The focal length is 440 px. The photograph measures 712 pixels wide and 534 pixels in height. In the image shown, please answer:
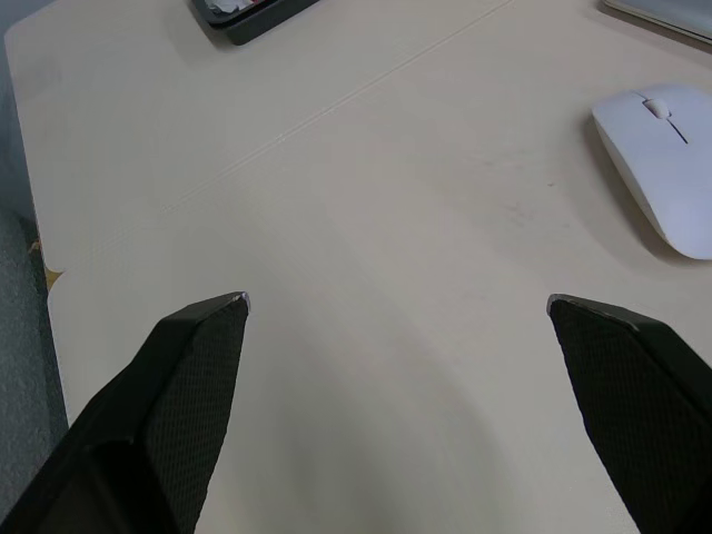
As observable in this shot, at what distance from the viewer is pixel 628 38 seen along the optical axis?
0.285 m

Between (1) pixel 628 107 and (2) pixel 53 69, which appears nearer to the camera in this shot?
(1) pixel 628 107

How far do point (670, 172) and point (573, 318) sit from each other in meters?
0.176

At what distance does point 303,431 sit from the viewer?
0.215 meters

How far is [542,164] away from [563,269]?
0.231ft

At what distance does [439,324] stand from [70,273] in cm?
28.2

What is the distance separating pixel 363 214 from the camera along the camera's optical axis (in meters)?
0.274

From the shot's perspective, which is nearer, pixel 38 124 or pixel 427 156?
pixel 427 156

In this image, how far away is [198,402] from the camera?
0.234ft

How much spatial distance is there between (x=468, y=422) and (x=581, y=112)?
0.197 meters

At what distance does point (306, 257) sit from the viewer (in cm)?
27.0

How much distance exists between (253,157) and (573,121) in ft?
0.721

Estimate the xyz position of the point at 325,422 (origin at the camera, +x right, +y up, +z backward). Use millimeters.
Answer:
(-16, -77, -216)

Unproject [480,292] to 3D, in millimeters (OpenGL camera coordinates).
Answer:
(64, -14, -228)

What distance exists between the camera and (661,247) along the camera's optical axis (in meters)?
0.212

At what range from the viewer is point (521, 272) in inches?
8.92

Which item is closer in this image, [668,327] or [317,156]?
[668,327]

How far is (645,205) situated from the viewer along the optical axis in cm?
21.4

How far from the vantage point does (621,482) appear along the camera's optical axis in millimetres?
73

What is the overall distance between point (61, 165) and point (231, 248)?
23.5 cm

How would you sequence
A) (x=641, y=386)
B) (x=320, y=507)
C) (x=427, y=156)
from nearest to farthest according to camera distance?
(x=641, y=386), (x=320, y=507), (x=427, y=156)

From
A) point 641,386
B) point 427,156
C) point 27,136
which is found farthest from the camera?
point 27,136

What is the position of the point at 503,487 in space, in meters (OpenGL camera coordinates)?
(0.058, -0.087, -0.170)
